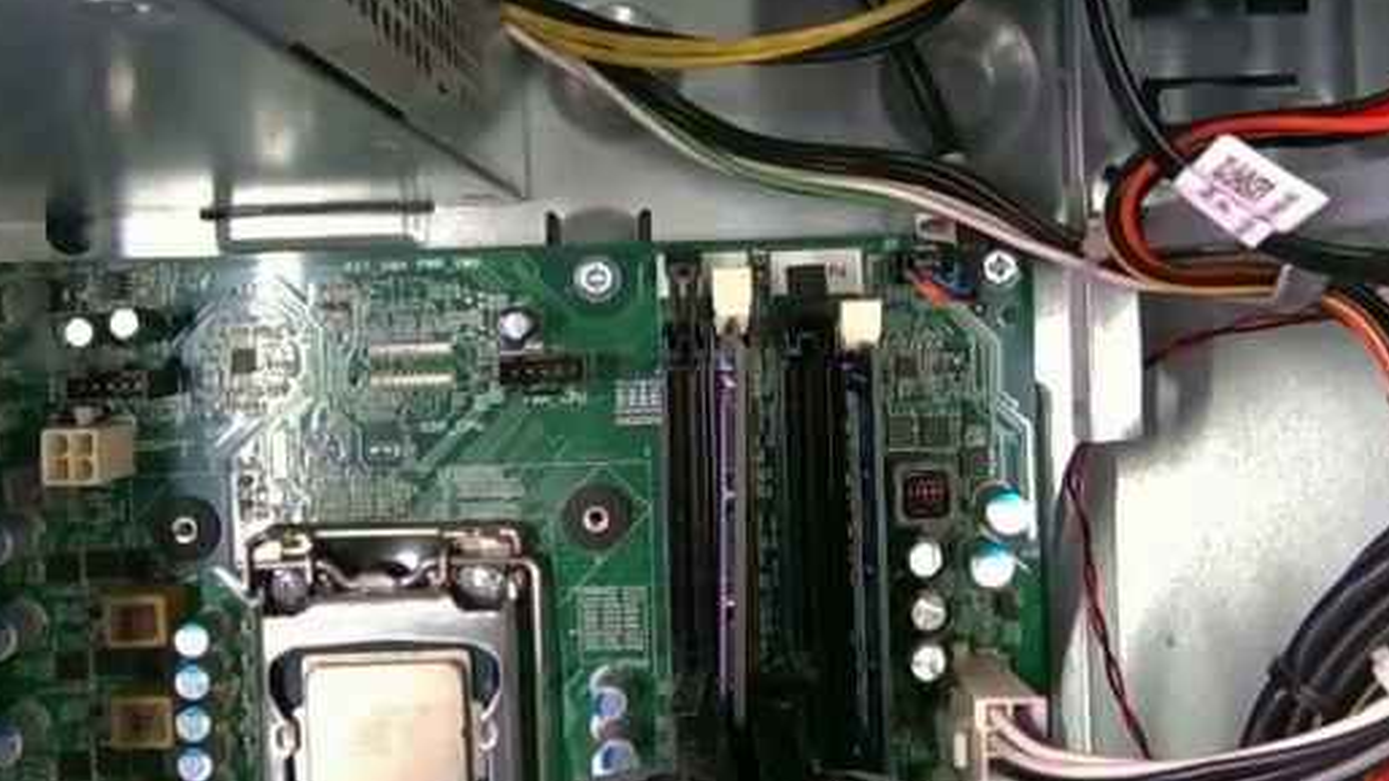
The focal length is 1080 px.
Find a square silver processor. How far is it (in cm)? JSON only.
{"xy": [387, 717], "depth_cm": 18.7}
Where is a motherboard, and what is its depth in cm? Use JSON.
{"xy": [220, 566], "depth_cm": 19.4}
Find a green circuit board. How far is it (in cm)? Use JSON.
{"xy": [322, 390], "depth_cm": 19.4}
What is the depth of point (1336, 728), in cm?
14.1
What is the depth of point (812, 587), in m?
0.182
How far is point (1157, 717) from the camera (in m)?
0.206
